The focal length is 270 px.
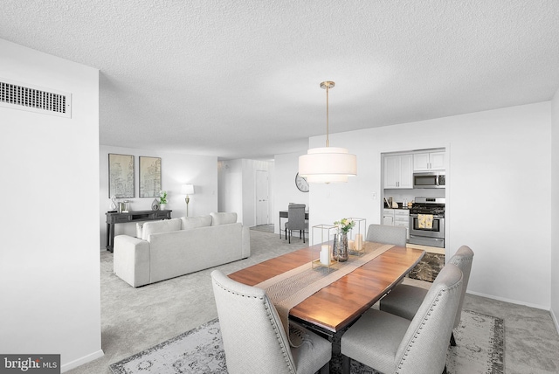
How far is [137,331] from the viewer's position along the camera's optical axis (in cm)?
262

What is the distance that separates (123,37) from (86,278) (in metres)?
1.81

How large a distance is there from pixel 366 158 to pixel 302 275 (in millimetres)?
3015

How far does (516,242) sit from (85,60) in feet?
15.6

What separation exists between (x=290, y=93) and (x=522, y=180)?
9.57ft

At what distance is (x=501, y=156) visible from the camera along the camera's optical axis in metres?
3.34

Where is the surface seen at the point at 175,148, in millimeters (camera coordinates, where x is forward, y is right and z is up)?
(6578, -2495, 937)

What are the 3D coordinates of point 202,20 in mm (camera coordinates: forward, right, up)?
(1573, -446, 959)

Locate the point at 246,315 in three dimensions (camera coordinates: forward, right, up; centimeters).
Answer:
(125, -15, -59)

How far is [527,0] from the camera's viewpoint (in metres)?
1.41

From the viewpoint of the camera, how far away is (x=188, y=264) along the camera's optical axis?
4.28 meters

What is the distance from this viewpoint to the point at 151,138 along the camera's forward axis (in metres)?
5.32

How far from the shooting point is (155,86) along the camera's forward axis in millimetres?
2641

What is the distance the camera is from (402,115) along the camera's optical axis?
12.2ft

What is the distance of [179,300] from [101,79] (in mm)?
2543

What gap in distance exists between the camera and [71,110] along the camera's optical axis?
2076 millimetres

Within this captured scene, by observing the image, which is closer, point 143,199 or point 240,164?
point 143,199

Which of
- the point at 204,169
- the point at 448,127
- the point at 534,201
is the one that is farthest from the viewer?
the point at 204,169

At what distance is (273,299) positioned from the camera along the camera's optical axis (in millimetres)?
1637

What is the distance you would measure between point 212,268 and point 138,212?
9.07 ft

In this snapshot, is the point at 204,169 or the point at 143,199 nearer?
the point at 143,199

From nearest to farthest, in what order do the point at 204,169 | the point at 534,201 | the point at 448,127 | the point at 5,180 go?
the point at 5,180, the point at 534,201, the point at 448,127, the point at 204,169
